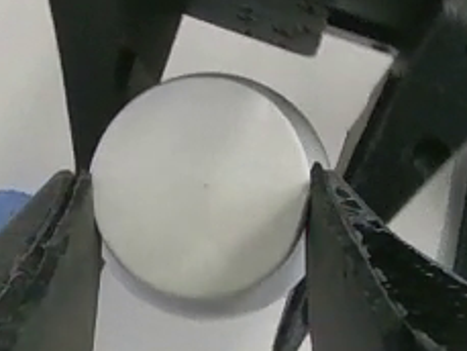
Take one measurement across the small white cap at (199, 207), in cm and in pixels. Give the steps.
True size ≈ 4.3 cm
Opposite edges: (178, 311), (226, 76)
Apparent size = √((226 − 178)² + (311 − 76)²) = 240 px
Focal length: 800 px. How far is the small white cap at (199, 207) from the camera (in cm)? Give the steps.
Distance from the camera = focal length × true size / apparent size = 800 × 4.3 / 240 = 14.3 cm
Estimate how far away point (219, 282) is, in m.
0.138
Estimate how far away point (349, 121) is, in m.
0.466
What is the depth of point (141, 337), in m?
0.382
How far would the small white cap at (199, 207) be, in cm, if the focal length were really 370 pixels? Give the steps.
Distance from the camera = focal length × true size / apparent size = 370 × 4.3 / 240 = 6.6 cm
